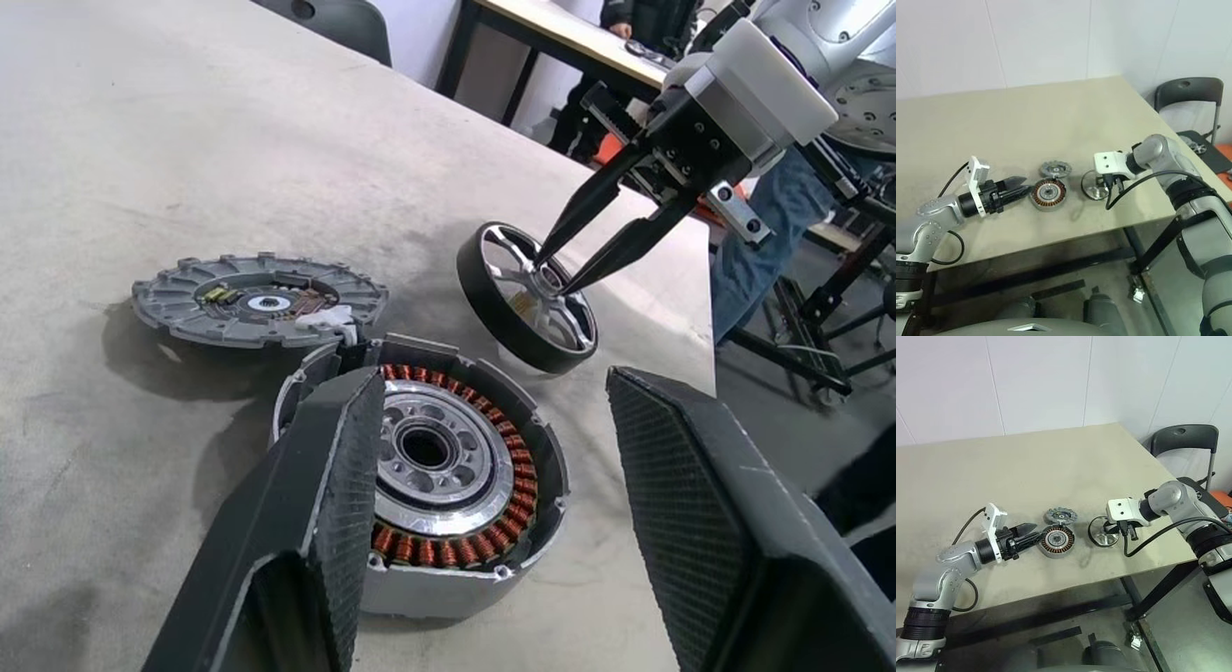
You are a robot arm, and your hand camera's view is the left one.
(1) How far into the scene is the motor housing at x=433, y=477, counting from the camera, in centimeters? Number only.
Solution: 15.8
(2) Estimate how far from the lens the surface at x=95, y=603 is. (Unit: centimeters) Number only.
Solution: 12.1
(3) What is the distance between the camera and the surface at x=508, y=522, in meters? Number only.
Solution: 0.155
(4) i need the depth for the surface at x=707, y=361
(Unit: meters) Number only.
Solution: 0.324
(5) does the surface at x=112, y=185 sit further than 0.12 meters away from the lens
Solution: Yes
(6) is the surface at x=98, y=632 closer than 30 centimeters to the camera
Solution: Yes
